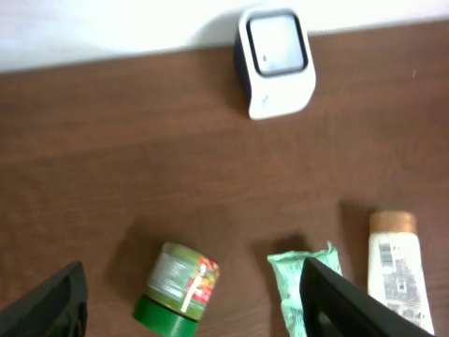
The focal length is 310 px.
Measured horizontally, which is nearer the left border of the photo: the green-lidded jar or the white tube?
the green-lidded jar
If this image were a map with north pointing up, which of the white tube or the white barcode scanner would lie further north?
the white barcode scanner
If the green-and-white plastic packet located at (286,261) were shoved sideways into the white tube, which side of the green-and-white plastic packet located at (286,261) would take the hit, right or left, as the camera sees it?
right
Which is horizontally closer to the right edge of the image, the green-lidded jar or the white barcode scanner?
the white barcode scanner
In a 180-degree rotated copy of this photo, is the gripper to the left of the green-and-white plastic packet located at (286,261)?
no
